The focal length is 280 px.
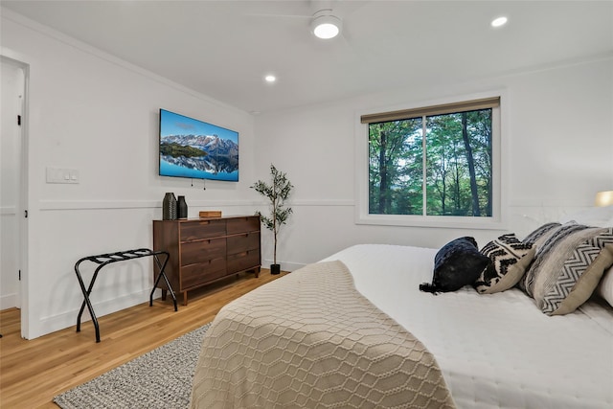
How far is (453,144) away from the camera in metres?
3.32

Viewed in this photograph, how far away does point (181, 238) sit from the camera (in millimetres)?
2801

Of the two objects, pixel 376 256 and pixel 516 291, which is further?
pixel 376 256

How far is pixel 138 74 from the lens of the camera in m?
2.87

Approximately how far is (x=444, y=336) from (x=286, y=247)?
3375mm

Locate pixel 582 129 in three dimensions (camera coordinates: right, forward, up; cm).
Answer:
(265, 268, 72)

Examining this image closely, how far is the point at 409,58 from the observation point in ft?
8.82

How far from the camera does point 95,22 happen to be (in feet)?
7.04

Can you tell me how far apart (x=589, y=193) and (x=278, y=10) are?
3209 mm

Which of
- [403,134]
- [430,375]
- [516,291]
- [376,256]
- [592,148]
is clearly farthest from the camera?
[403,134]

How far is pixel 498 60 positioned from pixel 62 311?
4490mm

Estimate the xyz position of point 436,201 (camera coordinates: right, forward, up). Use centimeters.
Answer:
(157, 339, 3)

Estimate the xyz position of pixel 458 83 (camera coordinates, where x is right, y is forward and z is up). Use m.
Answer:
(1.72, 3.17, 1.37)

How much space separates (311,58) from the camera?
8.82ft

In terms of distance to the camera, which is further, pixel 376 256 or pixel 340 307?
pixel 376 256

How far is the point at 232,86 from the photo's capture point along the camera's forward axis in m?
3.36

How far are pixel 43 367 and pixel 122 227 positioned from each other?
1.27m

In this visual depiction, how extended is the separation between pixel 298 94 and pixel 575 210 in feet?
10.5

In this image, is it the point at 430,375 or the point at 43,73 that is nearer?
the point at 430,375

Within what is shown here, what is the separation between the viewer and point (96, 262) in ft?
7.82

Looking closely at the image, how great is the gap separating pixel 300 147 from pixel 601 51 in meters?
3.22

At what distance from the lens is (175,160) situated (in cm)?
320

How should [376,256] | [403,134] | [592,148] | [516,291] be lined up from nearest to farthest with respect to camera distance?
[516,291] < [376,256] < [592,148] < [403,134]
